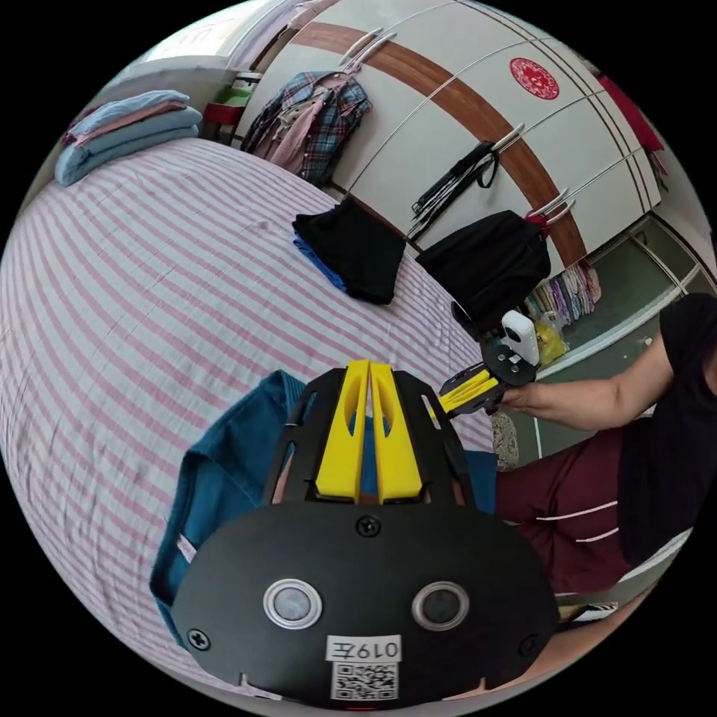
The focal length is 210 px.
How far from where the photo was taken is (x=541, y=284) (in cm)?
131.9

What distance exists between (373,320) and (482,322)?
1341 millimetres

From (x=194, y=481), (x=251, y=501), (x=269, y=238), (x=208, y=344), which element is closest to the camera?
(x=194, y=481)

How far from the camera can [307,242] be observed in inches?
16.79

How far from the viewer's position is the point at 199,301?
27.2cm

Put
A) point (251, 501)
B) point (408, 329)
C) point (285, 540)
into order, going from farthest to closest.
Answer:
point (408, 329)
point (251, 501)
point (285, 540)

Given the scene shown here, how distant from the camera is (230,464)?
21.8 centimetres

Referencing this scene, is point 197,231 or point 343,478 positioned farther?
point 197,231

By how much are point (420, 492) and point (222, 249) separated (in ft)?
1.575

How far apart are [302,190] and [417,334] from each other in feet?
2.026

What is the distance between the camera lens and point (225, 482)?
20.7 cm

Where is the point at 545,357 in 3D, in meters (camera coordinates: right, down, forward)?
(1.579, -0.047, 1.392)

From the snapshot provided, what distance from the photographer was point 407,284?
25.12 inches

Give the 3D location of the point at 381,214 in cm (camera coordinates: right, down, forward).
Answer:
(12.5, -99.0, 119.5)

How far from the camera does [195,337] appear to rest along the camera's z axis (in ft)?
0.826

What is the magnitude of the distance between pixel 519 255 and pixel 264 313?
4.868 ft

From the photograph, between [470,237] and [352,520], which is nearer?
[352,520]

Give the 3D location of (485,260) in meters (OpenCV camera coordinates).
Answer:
(0.775, -0.648, 1.098)

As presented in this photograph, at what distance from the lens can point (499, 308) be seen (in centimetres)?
133.1

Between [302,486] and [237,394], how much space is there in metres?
0.258

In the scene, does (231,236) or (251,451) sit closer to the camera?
(251,451)

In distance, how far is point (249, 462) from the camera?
236 millimetres

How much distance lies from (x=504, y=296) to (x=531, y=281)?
22.8 centimetres
